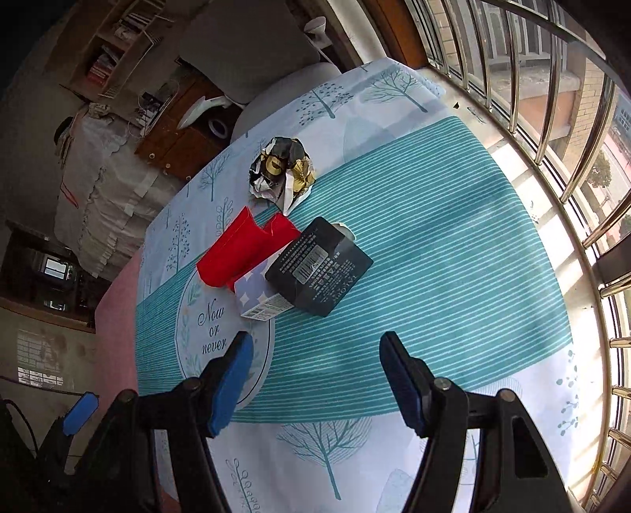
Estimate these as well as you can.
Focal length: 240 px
<question>Is the point at <367, 122> nearer than 0.1 metres to the camera or not? Return a boolean.</question>
<answer>false</answer>
<question>How much depth separates the point at <286, 249> from the point at <253, 267>?</question>
<answer>0.045 metres</answer>
<question>I'd like to know the distance between the point at <389, 195> and the point at <297, 70>.</question>
<answer>0.902 metres</answer>
